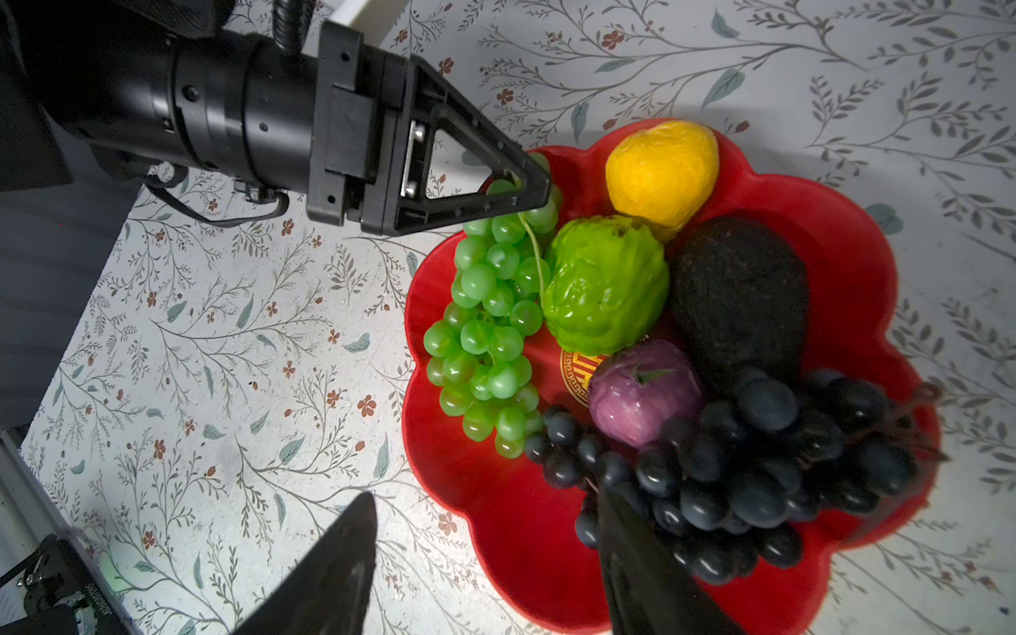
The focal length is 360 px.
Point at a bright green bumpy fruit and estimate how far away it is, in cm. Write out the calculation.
Location: (605, 296)
Edges: (547, 286), (668, 286)
Apparent size = 668 - 547 = 121 px
Actual size ≈ 6.1 cm
Distance = focal length * actual size / apparent size = 360 * 6.1 / 121 = 18.1 cm
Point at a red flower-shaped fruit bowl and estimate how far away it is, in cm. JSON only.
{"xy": [537, 563], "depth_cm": 18.5}
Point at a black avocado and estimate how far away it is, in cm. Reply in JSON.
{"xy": [738, 276], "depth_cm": 16.2}
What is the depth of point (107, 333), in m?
0.432
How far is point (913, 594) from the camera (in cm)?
16.8
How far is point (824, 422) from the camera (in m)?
0.127
